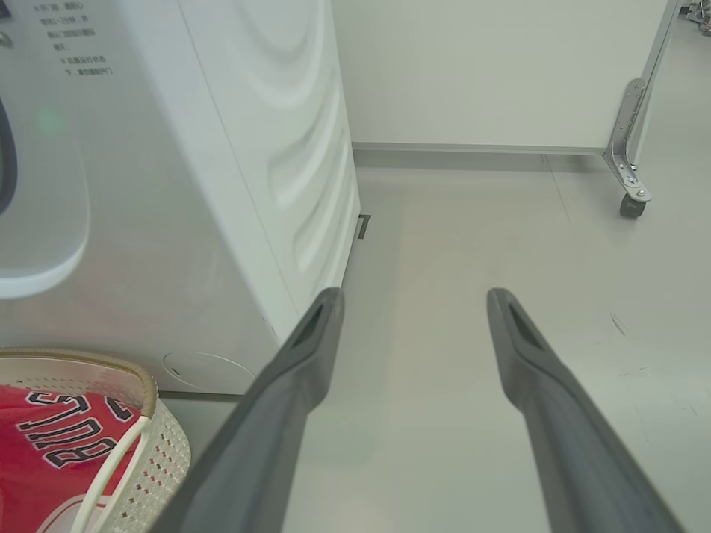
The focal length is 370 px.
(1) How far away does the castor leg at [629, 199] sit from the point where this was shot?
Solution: 28.3 in
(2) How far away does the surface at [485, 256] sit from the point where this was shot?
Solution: 28.1 in
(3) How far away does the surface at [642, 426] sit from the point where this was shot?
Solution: 16.8 in
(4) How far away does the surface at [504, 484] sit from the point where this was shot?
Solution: 16.0 in
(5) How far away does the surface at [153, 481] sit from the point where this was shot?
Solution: 15.3 in
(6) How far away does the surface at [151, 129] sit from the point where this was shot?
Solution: 10.1 in
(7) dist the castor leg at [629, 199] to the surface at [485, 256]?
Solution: 13.5 in
